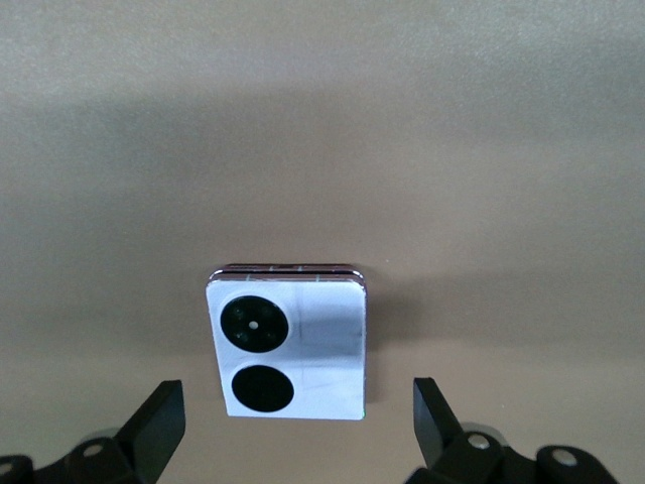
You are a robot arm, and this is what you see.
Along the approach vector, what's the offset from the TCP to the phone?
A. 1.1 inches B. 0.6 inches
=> B.
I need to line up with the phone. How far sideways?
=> left 0.2 inches
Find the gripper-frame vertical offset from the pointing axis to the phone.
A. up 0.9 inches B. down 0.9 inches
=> A.
